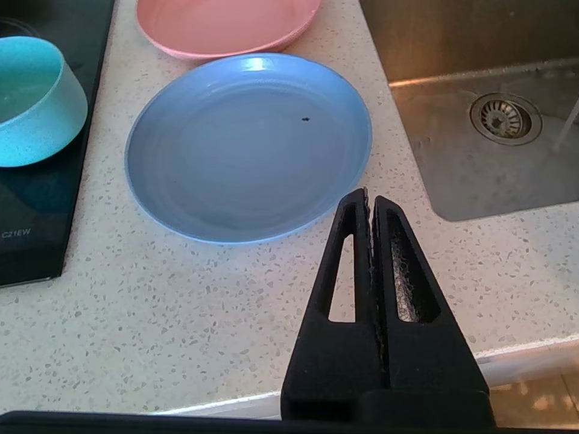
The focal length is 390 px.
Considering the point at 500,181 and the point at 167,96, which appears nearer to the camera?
the point at 167,96

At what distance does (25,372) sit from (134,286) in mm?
86

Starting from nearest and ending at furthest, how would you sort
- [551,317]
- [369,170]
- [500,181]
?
[551,317]
[369,170]
[500,181]

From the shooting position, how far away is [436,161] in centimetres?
59.4

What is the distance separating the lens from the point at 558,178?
557mm

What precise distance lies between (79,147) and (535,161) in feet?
2.00

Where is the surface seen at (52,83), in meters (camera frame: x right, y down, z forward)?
(-0.219, -0.124, 0.385)

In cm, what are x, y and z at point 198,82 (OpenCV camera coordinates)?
(-8.3, -12.4, 37.3)

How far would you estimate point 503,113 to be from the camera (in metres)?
0.63

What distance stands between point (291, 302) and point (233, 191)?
4.22 inches

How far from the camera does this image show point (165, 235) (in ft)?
1.05

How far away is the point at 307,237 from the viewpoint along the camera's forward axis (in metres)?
0.30

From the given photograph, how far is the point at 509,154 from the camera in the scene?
58.8 centimetres

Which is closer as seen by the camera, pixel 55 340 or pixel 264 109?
pixel 55 340

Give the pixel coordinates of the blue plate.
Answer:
[248,147]

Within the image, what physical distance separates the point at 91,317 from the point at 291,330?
145 mm

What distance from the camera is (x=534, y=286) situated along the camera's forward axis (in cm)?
26.3

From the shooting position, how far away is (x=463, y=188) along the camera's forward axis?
56.4cm
